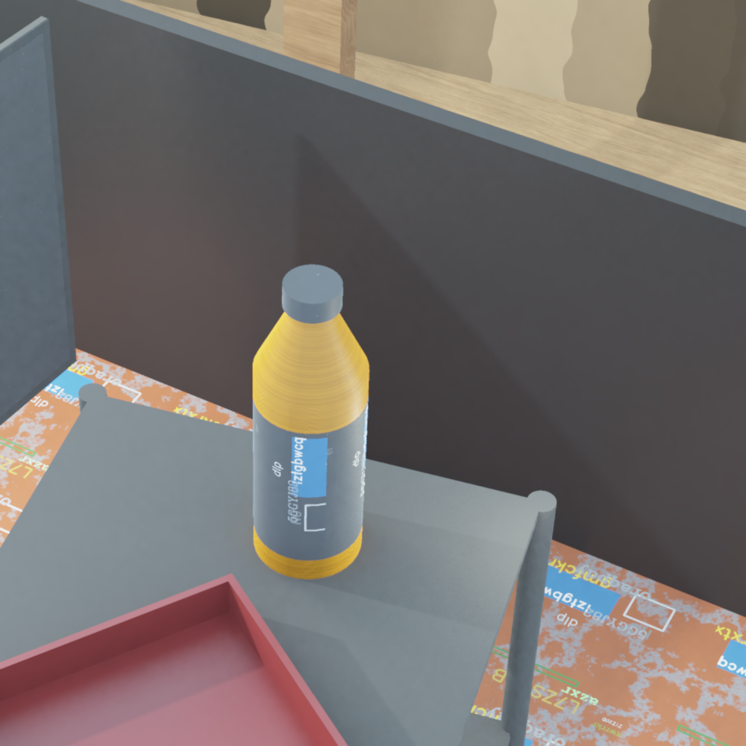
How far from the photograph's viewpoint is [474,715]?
4.420 ft

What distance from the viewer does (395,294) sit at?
6.311ft

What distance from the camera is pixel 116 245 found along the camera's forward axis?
81.41 inches

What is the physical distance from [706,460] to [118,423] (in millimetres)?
763

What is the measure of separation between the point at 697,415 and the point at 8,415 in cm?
61.8

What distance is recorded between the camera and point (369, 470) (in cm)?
122.0

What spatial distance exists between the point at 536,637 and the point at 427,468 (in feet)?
2.53

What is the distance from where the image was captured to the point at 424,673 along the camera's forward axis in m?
1.11

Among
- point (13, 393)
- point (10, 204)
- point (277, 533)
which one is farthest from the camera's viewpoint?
point (13, 393)

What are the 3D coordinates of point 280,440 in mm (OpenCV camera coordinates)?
(-47, 35, 1091)

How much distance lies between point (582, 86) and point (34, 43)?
236.3 centimetres

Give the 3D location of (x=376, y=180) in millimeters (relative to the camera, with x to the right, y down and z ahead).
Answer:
(3, -167, 1851)

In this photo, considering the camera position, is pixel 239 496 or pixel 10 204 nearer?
pixel 239 496

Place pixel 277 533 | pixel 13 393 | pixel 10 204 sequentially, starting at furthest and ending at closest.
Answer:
pixel 13 393
pixel 10 204
pixel 277 533

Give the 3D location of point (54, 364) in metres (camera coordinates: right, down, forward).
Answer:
(-0.293, -0.008, 1.965)

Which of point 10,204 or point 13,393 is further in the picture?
point 13,393

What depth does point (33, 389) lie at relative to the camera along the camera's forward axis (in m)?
1.95

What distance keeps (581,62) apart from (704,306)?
88.93 inches

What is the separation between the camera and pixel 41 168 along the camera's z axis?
71.54 inches

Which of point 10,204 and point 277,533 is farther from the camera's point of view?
point 10,204

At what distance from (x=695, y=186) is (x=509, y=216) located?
2102 mm

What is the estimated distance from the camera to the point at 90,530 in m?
1.18

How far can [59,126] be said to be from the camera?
6.575 feet
